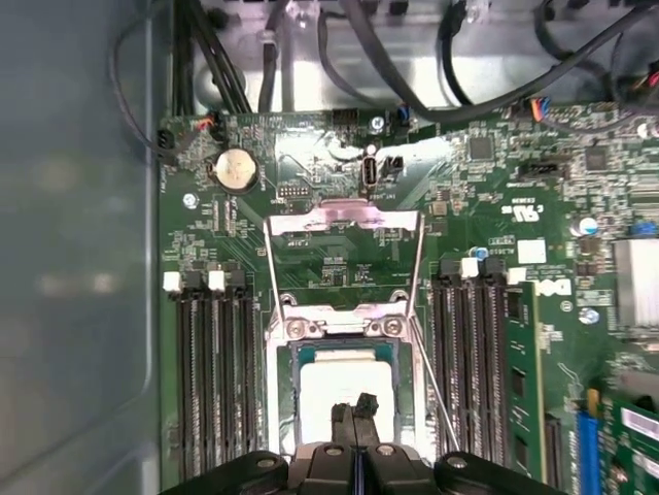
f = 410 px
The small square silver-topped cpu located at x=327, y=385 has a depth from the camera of 8 in.
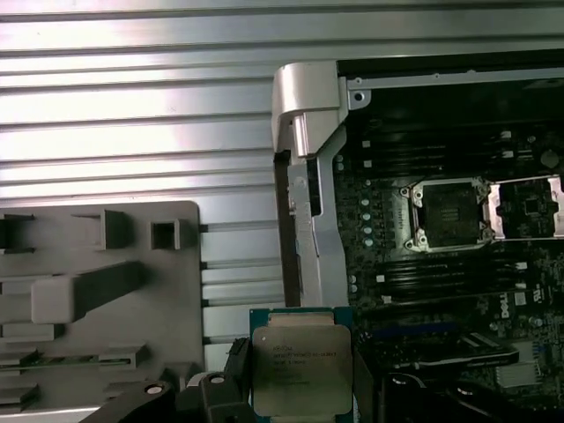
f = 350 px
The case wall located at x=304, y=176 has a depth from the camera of 9 in.
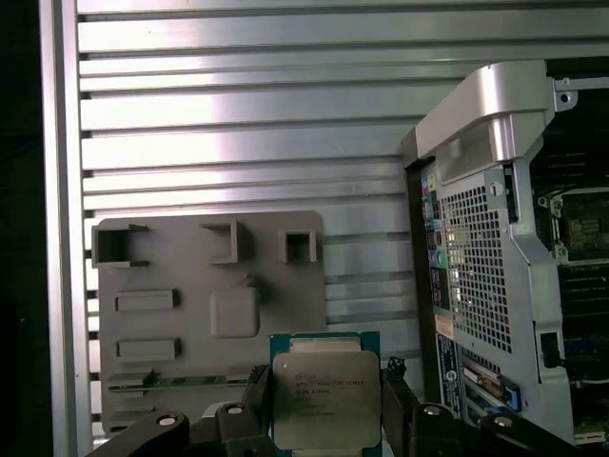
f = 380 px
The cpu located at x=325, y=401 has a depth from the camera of 6 in.
